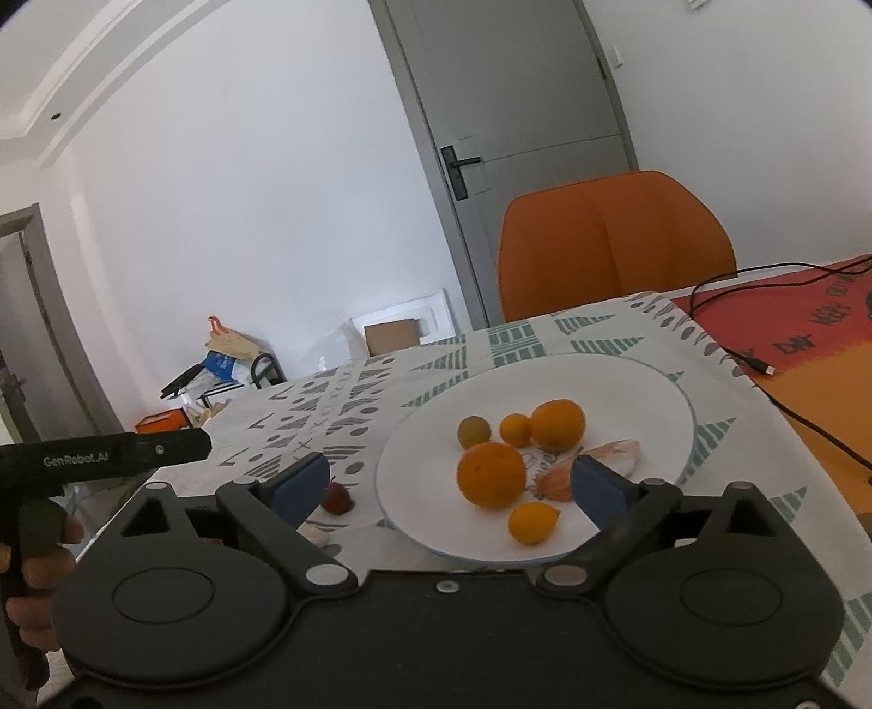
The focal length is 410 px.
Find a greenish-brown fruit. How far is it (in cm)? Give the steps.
Location: (473, 431)
Opposite edges: (457, 437), (489, 425)
Size in the image = √((489 - 457)² + (437 - 425)²) = 34 px
Physical size ≈ 2.6 cm
Distance from the camera = focal length × physical size / size in the image = 410 × 2.6 / 34 = 31.4 cm
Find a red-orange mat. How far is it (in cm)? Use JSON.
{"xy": [791, 338], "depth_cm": 30.1}
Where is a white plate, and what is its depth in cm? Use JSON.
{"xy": [643, 393], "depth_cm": 26.1}
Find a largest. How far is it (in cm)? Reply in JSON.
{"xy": [491, 475], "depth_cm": 23.3}
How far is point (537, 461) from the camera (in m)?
0.275
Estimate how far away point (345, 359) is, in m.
1.716
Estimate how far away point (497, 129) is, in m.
1.477
